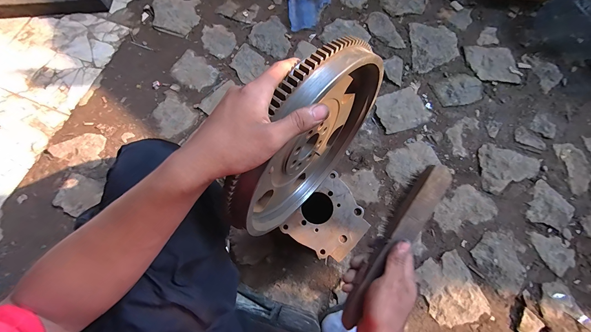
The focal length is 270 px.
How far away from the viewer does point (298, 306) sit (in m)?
0.731

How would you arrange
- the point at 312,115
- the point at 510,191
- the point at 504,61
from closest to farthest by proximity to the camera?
1. the point at 312,115
2. the point at 510,191
3. the point at 504,61

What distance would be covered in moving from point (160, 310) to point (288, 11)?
1035 millimetres

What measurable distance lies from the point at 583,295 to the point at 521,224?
0.232 meters

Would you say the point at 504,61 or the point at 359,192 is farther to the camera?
the point at 504,61

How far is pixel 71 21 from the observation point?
3.417 feet

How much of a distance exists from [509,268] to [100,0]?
1.658 meters

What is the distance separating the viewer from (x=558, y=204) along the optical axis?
2.672 ft

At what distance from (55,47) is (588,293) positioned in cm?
192.1

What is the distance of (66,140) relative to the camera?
85.7 centimetres

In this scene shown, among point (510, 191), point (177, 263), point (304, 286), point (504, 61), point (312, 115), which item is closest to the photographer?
point (312, 115)

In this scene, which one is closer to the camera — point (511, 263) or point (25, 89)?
point (511, 263)

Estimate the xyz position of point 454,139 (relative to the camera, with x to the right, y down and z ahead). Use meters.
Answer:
(0.525, -0.089, 0.895)

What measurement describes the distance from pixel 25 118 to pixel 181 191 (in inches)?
42.69

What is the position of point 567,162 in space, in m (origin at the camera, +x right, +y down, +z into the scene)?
(0.861, -0.010, 0.860)

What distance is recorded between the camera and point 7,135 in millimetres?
883

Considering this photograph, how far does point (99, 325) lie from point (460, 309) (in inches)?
32.79

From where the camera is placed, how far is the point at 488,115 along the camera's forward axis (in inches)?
35.63

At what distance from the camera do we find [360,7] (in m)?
1.025

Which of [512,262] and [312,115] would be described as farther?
[512,262]

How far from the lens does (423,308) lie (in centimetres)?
74.8

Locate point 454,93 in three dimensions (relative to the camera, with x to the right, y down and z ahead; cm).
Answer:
(54.4, -24.7, 92.3)

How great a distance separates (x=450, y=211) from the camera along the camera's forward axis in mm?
823
